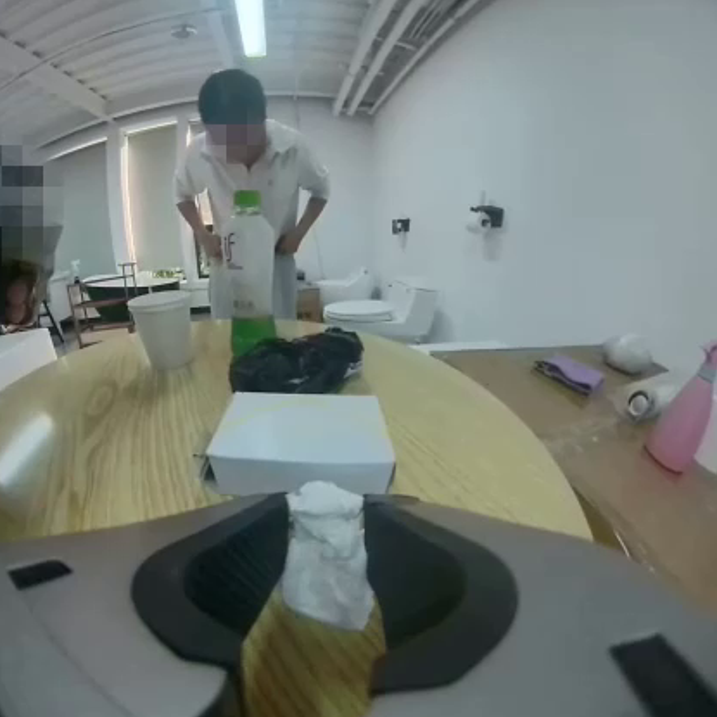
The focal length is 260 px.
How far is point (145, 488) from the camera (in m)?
0.14
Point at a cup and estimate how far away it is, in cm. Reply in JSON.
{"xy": [163, 325], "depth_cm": 25.2}
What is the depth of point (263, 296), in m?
0.29
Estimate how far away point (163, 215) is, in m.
2.76
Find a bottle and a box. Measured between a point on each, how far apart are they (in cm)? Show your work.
Bottle: at (247, 235), depth ≈ 24.9 cm
Box: at (272, 441), depth ≈ 13.6 cm
Difference in the image plane ≈ 18.2 cm
Depth difference = 24.9 − 13.6 = 11.3 cm
Straight-line distance = √(difference in the image plane² + depth difference²) = √(18.2² + 11.3²) = 21.4 cm
